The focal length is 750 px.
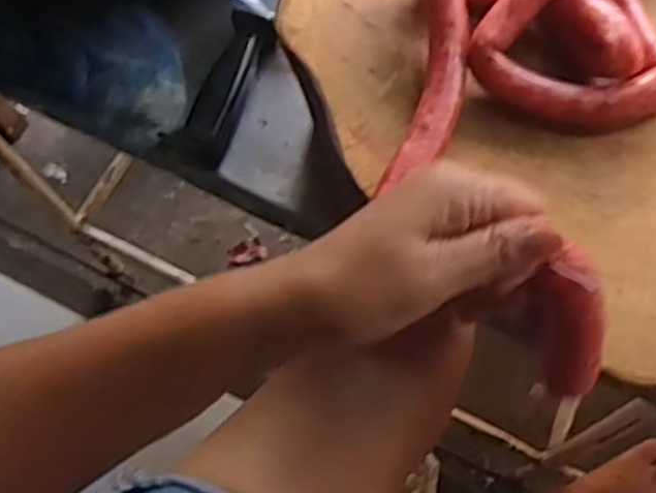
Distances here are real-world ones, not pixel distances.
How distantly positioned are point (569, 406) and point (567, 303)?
708 millimetres

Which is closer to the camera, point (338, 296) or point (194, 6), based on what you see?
point (338, 296)

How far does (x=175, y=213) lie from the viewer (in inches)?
54.38

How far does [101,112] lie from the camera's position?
583 millimetres

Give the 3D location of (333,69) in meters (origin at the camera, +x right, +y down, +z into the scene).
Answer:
(0.004, -0.116, 0.487)

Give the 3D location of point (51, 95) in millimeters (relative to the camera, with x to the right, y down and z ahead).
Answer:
(-217, -120, 613)

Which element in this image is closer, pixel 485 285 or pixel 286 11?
pixel 485 285

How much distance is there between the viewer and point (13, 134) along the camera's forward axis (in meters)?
1.415

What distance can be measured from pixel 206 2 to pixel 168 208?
78.4 cm

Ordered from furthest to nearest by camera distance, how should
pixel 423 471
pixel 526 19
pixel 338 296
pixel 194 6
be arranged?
pixel 423 471, pixel 194 6, pixel 526 19, pixel 338 296

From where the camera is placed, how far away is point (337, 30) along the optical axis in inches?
19.71

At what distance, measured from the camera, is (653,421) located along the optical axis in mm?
1099

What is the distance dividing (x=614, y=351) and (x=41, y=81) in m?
0.474

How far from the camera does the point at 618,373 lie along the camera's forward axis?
407 mm

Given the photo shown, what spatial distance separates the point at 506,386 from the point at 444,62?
82.3 centimetres

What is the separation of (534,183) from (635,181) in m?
0.063

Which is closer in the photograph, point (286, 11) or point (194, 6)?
point (286, 11)

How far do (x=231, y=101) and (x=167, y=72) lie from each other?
73 millimetres

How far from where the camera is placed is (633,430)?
3.618ft

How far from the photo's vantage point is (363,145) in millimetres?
465

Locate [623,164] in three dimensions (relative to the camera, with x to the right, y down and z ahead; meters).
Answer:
(0.185, -0.051, 0.452)

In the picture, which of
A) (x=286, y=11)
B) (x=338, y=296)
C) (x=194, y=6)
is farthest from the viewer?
(x=194, y=6)

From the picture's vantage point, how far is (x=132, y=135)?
58.4 centimetres
